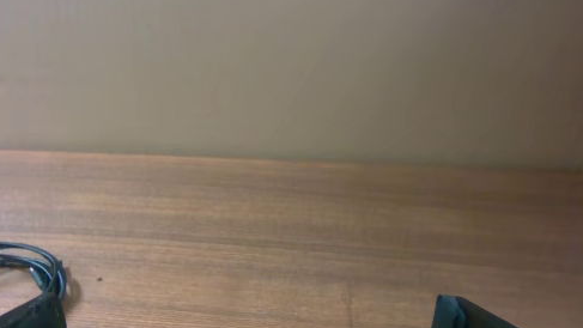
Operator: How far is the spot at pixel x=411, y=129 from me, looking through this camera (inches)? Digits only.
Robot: 25.0
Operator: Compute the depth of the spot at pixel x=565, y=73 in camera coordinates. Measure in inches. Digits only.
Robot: 23.8
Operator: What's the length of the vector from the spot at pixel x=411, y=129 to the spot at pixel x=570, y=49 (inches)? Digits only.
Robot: 9.4
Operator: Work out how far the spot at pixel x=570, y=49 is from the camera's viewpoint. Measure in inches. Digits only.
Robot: 23.2
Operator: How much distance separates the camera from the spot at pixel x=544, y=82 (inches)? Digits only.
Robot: 24.0
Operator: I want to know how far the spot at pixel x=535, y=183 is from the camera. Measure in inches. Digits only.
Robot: 24.0
